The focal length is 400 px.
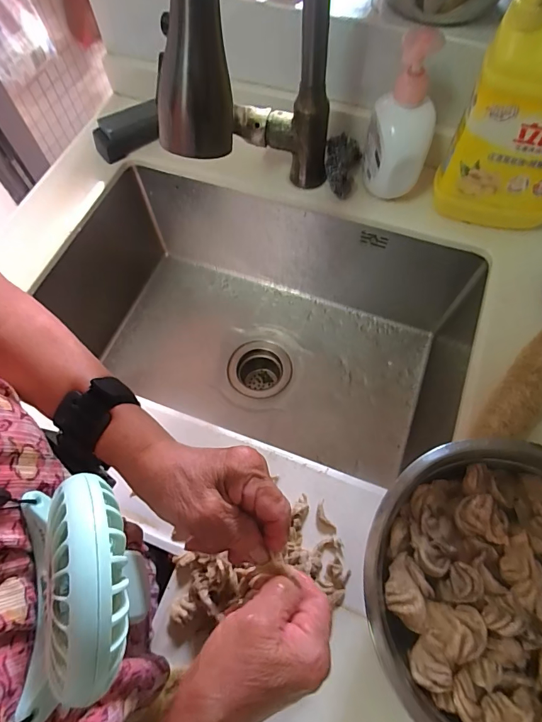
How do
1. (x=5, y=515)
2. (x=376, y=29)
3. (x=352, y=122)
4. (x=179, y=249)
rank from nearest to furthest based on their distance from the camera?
(x=5, y=515) < (x=376, y=29) < (x=352, y=122) < (x=179, y=249)

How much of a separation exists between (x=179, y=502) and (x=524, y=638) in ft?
0.92

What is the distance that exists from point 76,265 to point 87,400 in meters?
0.49

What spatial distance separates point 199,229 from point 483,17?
0.46 meters

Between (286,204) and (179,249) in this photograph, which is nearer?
(286,204)

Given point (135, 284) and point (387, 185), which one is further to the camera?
point (135, 284)

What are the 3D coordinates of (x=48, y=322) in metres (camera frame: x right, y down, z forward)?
(-0.158, -0.027, 0.288)

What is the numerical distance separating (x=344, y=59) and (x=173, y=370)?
1.697 ft

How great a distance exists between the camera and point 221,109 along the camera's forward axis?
0.27 metres

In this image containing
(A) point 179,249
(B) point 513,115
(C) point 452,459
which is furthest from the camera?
(A) point 179,249

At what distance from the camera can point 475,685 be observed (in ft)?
0.95

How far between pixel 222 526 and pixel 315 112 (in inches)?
17.96

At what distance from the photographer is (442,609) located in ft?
1.01

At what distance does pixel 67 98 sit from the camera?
152.5 cm

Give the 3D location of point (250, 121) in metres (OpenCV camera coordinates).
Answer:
(-0.026, -0.296, 0.510)

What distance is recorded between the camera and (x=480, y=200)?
0.49 metres

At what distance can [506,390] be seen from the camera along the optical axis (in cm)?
39.3

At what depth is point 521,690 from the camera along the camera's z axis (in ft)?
0.94

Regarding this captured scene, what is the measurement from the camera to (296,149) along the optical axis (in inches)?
20.61

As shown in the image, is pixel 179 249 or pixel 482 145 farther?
pixel 179 249

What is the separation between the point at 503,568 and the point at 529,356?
0.679 ft

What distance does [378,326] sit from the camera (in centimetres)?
70.8

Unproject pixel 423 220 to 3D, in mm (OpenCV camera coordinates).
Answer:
(204, -187, 547)
